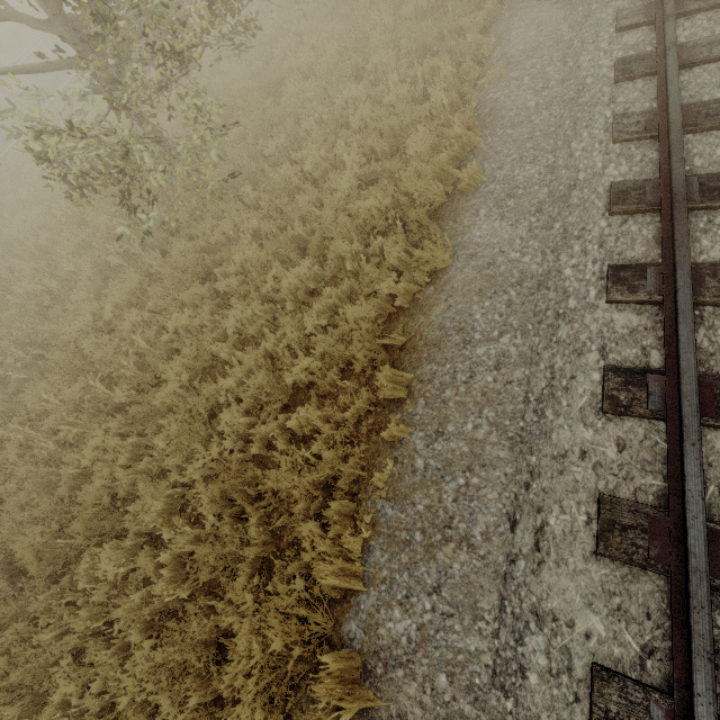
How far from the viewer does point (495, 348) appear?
358 cm

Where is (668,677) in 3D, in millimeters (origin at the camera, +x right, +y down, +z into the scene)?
(1851, 1905, 2158)

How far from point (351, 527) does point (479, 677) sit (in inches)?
62.9

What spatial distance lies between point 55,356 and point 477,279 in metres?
6.98

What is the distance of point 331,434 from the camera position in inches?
170

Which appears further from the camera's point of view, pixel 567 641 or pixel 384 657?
pixel 384 657

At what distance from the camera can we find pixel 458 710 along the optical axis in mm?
2537

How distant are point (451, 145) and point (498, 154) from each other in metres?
0.76

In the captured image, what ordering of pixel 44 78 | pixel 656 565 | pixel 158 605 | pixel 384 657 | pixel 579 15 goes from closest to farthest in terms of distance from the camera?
pixel 656 565 < pixel 384 657 < pixel 158 605 < pixel 579 15 < pixel 44 78

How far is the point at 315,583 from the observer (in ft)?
12.3

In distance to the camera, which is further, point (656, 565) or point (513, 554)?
point (513, 554)

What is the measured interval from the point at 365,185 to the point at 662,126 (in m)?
4.00

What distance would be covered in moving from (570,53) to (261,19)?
32.0 feet

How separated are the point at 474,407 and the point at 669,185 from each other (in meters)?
2.71

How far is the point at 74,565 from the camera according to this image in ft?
16.4

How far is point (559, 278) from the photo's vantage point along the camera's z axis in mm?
3564

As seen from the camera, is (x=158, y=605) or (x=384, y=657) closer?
(x=384, y=657)

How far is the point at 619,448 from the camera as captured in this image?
8.96 ft

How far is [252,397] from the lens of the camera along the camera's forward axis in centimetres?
482

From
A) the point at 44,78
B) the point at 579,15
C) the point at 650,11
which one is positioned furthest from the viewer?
the point at 44,78

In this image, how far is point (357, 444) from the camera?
4.25m
